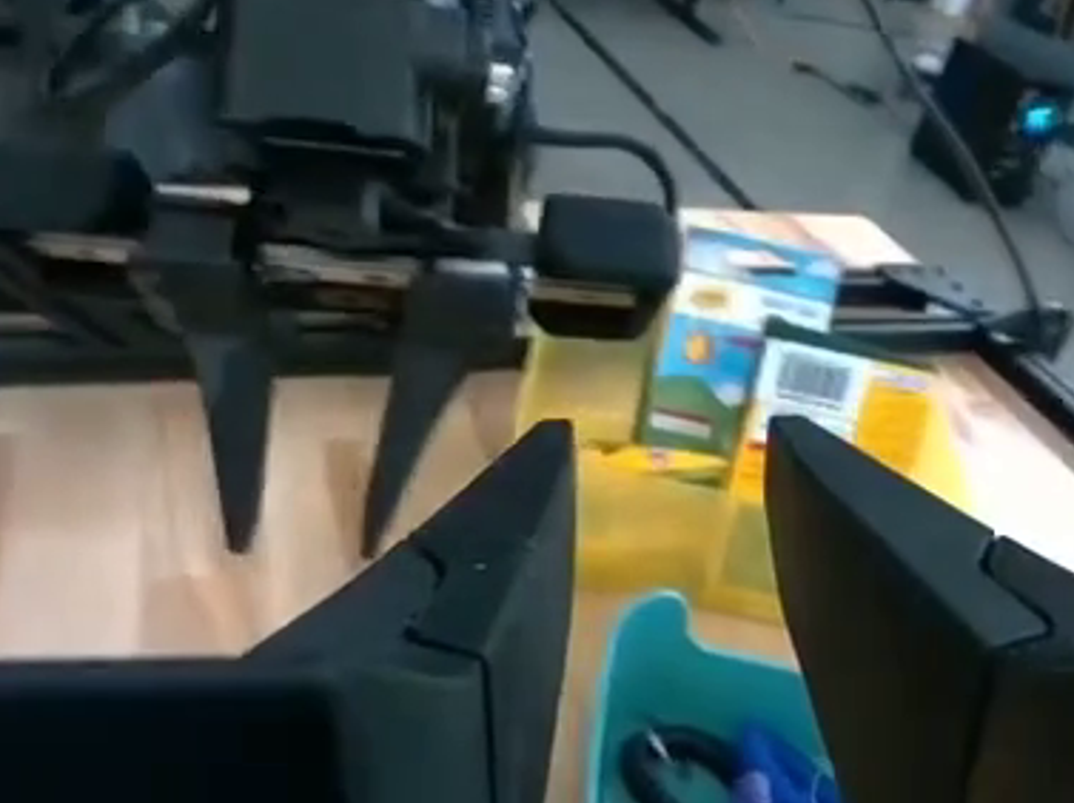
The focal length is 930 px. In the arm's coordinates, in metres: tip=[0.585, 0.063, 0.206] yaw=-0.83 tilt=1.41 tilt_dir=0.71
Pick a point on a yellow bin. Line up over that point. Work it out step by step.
Yellow bin: at (673, 533)
Where the gripper would land: below the picture
Error right in the picture ≈ 0.047 m
Error up in the picture ≈ 0.185 m
Picture right, in the arm's axes = (cos(yaw), sin(yaw)) = (cos(-0.83), sin(-0.83)) = (0.675, -0.738)
Picture up, in the arm's axes = (-sin(yaw), cos(yaw)) = (0.738, 0.675)
Move = error right · picture right + error up · picture up = 0.047 · (0.675, -0.738) + 0.185 · (0.738, 0.675) = (0.168, 0.090) m
New position = tip + move = (0.585, 0.063) + (0.168, 0.090) = (0.753, 0.153) m
Distance to move = √(0.168² + 0.090²) = 0.191 m
Lined up before moving (within 0.02 m)? 0.191 ≥ 0.02, so no
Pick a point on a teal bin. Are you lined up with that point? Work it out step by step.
Teal bin: at (673, 684)
Where the gripper would land: below the picture
Error right in the picture ≈ 0.045 m
Error up in the picture ≈ 0.120 m
Picture right, in the arm's axes = (cos(yaw), sin(yaw)) = (cos(-0.83), sin(-0.83)) = (0.675, -0.738)
Picture up, in the arm's axes = (-sin(yaw), cos(yaw)) = (0.738, 0.675)
Move = error right · picture right + error up · picture up = 0.045 · (0.675, -0.738) + 0.120 · (0.738, 0.675) = (0.119, 0.048) m
New position = tip + move = (0.585, 0.063) + (0.119, 0.048) = (0.704, 0.111) m
Distance to move = √(0.119² + 0.048²) = 0.128 m
Lined up (within 0.02 m)? 0.128 ≥ 0.02, so no
